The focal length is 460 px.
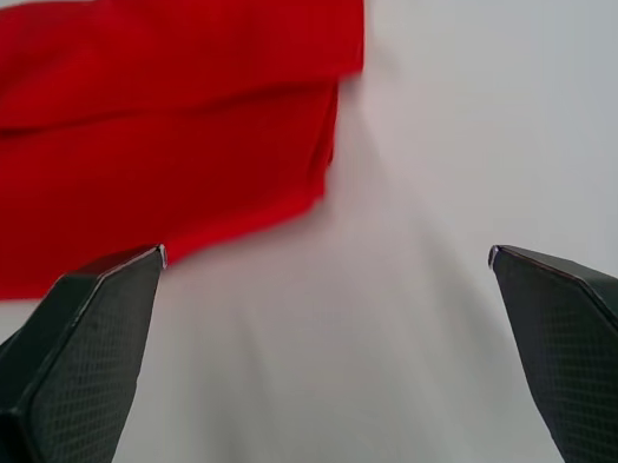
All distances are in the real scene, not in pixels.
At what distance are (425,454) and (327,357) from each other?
3.9cm

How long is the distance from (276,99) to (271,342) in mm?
91

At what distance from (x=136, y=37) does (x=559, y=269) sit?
20.2 centimetres

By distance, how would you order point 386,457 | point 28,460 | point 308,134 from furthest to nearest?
point 308,134, point 386,457, point 28,460

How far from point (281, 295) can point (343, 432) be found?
0.05 m

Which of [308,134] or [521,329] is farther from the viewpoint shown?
[308,134]

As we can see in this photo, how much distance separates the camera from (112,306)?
0.07m

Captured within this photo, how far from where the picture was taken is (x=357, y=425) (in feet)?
0.45

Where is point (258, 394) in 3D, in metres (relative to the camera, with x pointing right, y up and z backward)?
(-0.016, -0.052, -0.150)

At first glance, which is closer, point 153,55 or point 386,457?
point 386,457

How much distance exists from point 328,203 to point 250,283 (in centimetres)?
3.9

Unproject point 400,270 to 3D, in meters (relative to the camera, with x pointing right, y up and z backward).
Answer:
(0.029, -0.012, -0.149)

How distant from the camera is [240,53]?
0.19 meters

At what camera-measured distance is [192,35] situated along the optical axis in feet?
0.66

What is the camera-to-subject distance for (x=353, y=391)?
141mm

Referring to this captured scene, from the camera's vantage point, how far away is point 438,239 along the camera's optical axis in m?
0.15

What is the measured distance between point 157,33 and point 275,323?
14.3 cm

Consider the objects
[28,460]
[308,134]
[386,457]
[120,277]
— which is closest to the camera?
[28,460]

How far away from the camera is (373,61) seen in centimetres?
17.5

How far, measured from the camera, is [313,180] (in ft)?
0.54

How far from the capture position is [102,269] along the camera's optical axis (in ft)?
0.25

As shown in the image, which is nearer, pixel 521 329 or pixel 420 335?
pixel 521 329

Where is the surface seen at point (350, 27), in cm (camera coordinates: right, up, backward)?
(1.7, 8.2, -18.0)
